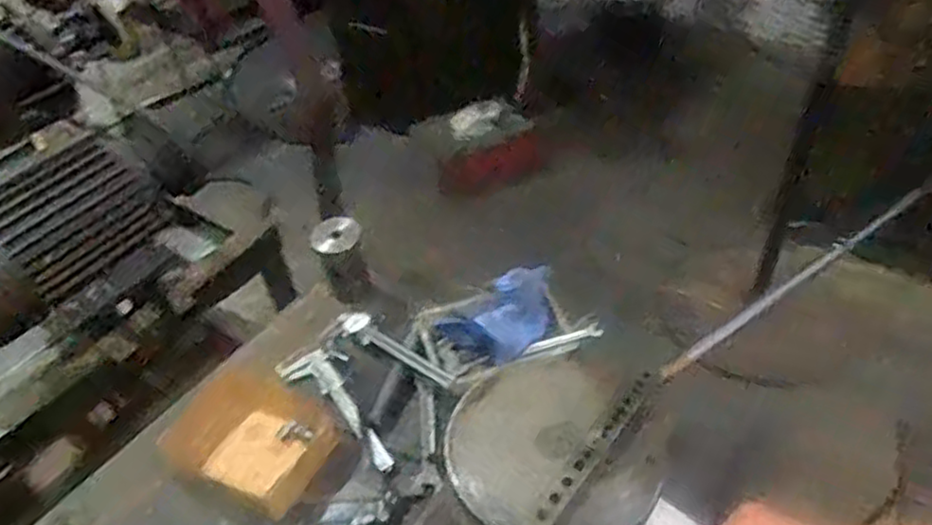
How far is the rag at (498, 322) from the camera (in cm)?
84.9
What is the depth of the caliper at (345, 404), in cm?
83.9
